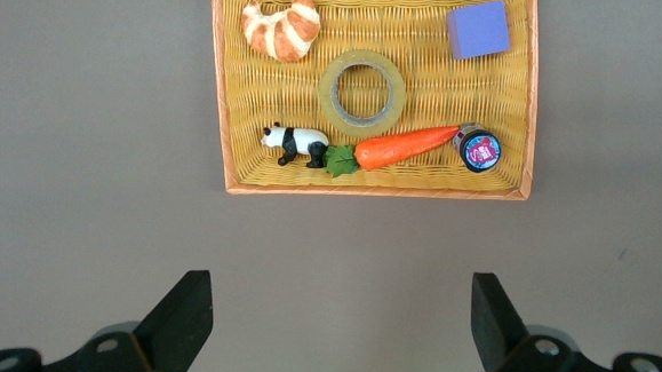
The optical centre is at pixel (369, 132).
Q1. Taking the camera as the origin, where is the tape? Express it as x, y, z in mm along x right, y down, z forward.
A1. (-19, -7, 583)

